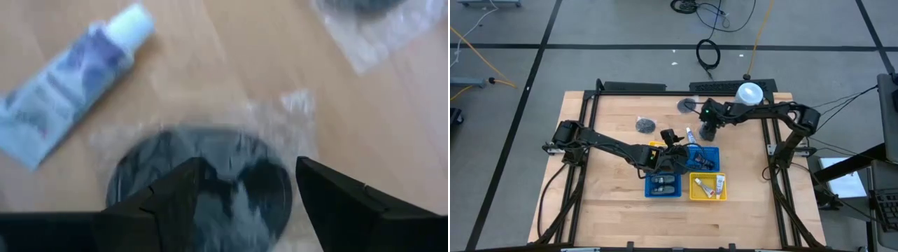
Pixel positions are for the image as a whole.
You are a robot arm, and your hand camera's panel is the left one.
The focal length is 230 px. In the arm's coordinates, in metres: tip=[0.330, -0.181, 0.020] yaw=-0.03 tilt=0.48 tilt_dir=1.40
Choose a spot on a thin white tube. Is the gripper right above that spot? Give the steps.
Thin white tube: at (66, 88)
Where the gripper would land: (242, 164)
Offset right in the picture ≈ -0.086 m
Offset up in the picture ≈ 0.036 m
Picture right, in the arm's axes = (cos(yaw), sin(yaw)) = (cos(-0.03), sin(-0.03)) = (1.000, -0.030)
Picture up, in the arm's axes = (-sin(yaw), cos(yaw)) = (0.030, 1.000)
Move = offset right × picture right + offset up × picture up = -0.086 × (1.000, -0.030) + 0.036 × (0.030, 1.000) = (-0.085, 0.039) m
Target = tip + move = (0.330, -0.181) + (-0.085, 0.039) = (0.245, -0.142) m
Length of the move = √((-0.085)² + 0.039²) = 0.094 m
Lined up (within 0.02 m)? 0.094 ≥ 0.02, so no
